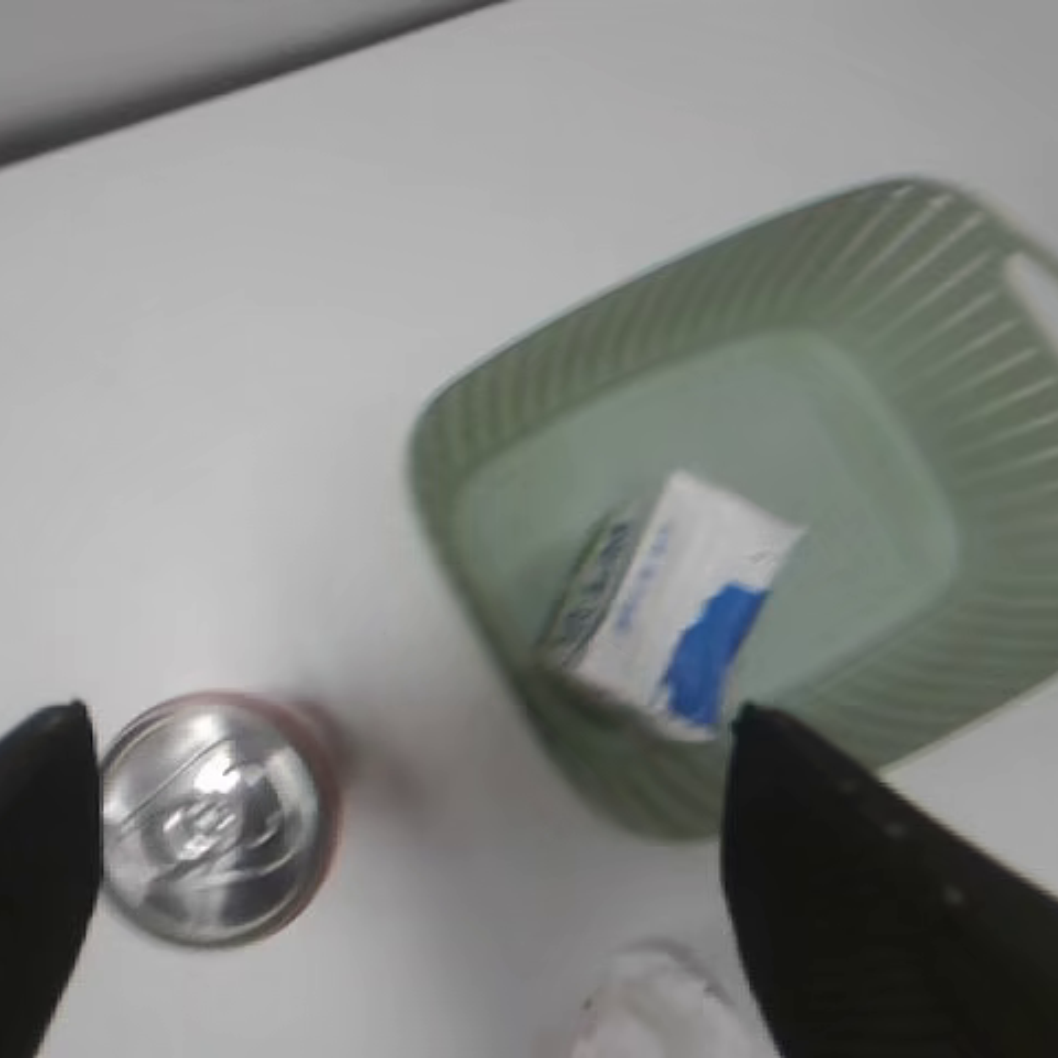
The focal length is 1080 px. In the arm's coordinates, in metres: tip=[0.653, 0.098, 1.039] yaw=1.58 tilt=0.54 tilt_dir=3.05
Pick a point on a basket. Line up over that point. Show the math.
Basket: at (565, 419)
Spot straight below the gripper: (346, 708)
Gap right in the image ≈ 0.085 m
Gap up in the image ≈ 0.114 m
Image right, in the arm's axes = (cos(yaw), sin(yaw)) = (cos(1.58), sin(1.58)) = (-0.009, 1.000)
Image up, in the arm's axes = (-sin(yaw), cos(yaw)) = (-1.000, -0.009)
Move = gap right × image right + gap up × image up = 0.085 × (-0.009, 1.000) + 0.114 × (-1.000, -0.009) = (-0.115, 0.084) m
Goal = tip + move = (0.653, 0.098) + (-0.115, 0.084) = (0.538, 0.182) m
Length of the move = √((-0.115)² + 0.084²) = 0.142 m
Already lined up (within 0.02 m)? 0.142 ≥ 0.02, so no
